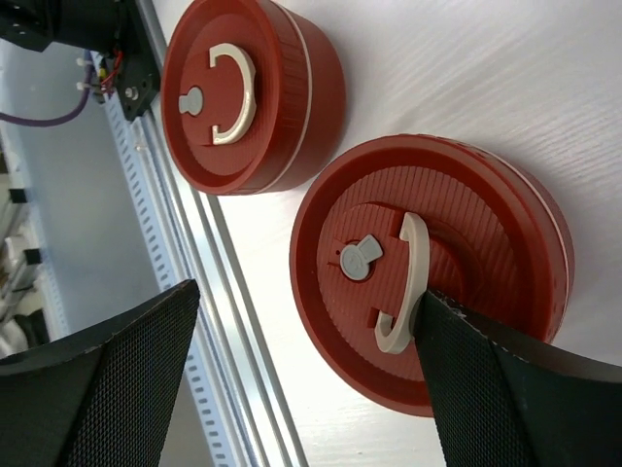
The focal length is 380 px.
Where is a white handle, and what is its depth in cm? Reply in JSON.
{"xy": [394, 340], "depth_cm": 13.9}
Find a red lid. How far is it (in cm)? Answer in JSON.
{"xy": [240, 106], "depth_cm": 20.6}
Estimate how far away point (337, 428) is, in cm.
27.1
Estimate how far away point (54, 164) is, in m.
0.59
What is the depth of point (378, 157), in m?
0.16
